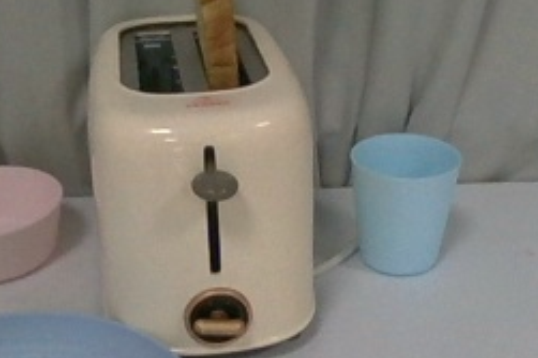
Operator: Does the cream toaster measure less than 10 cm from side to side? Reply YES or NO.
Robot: NO.
